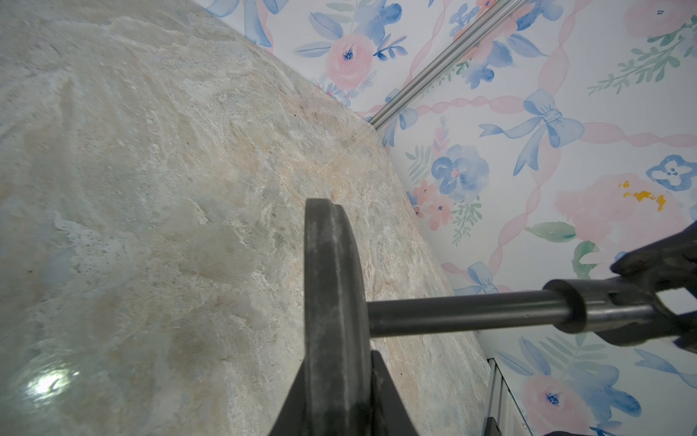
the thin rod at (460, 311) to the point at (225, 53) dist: 424 mm
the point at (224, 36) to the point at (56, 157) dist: 309 mm
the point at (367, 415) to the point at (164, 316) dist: 162 mm
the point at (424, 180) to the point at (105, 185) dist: 701 mm
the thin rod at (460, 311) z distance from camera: 118 mm
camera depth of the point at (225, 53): 354 mm
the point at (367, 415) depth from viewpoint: 66 mm
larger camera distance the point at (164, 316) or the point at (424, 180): the point at (424, 180)
